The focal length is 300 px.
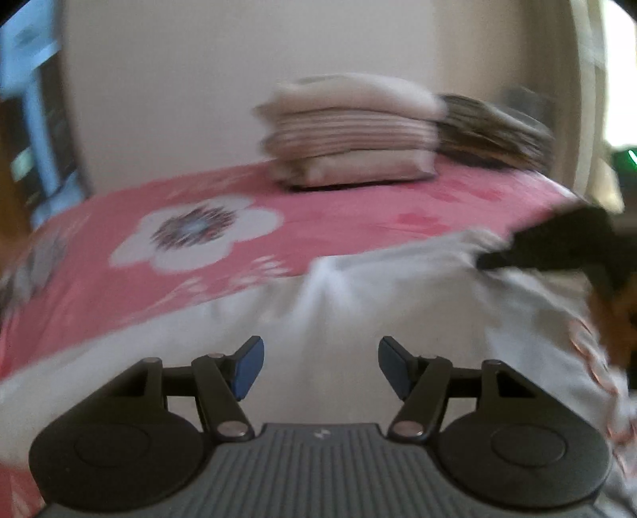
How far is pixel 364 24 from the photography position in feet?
3.317

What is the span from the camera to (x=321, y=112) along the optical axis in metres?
0.419

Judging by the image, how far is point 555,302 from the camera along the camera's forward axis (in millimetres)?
238

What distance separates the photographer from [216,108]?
46.72 inches

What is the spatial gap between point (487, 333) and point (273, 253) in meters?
0.241

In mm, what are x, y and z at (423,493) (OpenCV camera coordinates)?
(19, 40, 41)

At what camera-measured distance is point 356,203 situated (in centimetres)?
44.4

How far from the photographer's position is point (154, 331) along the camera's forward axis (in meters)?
0.233

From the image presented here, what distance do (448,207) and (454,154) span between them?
0.281 metres

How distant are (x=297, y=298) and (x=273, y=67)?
130.7 cm

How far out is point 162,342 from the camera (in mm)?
222

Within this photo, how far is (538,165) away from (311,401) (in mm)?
749

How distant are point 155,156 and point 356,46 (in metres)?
1.125

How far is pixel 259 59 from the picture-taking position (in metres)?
1.081

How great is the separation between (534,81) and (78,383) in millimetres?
2082

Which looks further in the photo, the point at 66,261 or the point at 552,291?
the point at 66,261

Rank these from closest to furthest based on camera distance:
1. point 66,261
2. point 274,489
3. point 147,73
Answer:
point 274,489 < point 66,261 < point 147,73

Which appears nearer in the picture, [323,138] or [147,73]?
[323,138]

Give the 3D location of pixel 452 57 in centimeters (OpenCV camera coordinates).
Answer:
(67.7, -110.5, 110.8)

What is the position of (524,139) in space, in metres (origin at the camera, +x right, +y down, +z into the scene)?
(0.465, -0.305, 0.505)

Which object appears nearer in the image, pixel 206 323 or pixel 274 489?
pixel 274 489

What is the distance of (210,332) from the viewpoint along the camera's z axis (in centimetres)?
23.1

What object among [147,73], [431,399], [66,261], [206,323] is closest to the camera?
[431,399]
